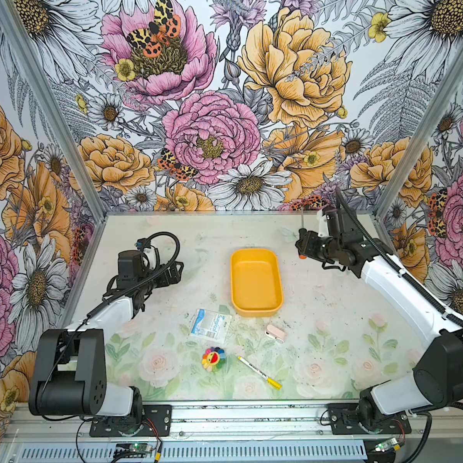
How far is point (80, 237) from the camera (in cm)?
112.4
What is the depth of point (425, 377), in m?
0.469
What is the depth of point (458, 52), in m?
0.811
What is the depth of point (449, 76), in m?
0.846
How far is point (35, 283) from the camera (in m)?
0.858
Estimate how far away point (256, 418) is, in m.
0.769
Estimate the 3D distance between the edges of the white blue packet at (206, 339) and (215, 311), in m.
0.087
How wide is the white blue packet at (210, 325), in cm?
10.9
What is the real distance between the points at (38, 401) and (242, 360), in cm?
53.8
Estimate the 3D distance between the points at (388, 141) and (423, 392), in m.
0.847
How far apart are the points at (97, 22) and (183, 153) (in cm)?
42.9
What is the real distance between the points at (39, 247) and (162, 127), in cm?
54.1
